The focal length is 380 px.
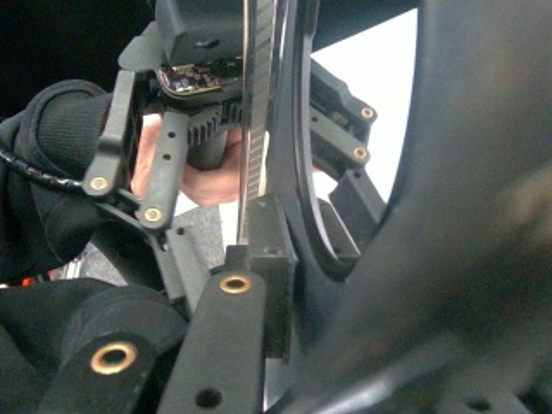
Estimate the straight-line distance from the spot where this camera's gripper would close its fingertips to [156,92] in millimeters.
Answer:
79

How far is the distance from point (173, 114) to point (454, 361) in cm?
12.2

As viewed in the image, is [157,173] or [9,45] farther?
[9,45]

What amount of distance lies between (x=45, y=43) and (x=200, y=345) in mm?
1122

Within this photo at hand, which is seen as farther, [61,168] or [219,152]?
[61,168]

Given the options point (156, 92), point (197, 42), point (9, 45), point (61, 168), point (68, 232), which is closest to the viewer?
point (197, 42)

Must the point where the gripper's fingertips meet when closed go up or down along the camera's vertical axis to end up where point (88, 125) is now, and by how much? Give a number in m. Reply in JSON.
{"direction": "up", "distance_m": 0.054}

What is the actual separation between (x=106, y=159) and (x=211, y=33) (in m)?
0.059

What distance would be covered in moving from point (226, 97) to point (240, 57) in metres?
0.016

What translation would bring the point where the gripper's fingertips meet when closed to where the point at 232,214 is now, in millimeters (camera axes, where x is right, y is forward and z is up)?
(-39, 202, 0)

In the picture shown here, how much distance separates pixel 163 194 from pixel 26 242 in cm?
20.7

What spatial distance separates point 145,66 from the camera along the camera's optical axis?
14.3 centimetres

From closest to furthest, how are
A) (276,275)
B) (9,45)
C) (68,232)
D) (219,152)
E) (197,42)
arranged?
(276,275) → (197,42) → (219,152) → (68,232) → (9,45)

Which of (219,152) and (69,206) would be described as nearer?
(219,152)

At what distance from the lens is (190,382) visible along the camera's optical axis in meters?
0.048

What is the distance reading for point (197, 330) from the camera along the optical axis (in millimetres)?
57

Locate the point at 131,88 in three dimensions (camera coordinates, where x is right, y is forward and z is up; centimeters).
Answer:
(-5.5, 14.0, 4.5)

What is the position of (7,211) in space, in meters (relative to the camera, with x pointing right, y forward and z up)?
(-0.191, 0.253, -0.003)

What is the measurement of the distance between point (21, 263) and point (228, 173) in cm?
19.9

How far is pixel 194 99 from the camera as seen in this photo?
14.1cm

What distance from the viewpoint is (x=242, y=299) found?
66mm

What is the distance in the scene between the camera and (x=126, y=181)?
0.140 meters

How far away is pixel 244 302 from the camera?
6.5 cm

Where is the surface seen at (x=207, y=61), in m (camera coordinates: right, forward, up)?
(-0.025, 0.138, 0.054)

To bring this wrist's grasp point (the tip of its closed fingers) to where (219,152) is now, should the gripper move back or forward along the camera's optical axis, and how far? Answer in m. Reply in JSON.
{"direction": "forward", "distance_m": 0.086}

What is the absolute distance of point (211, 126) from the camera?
147 millimetres

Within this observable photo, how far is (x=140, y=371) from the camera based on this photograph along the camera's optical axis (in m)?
0.050
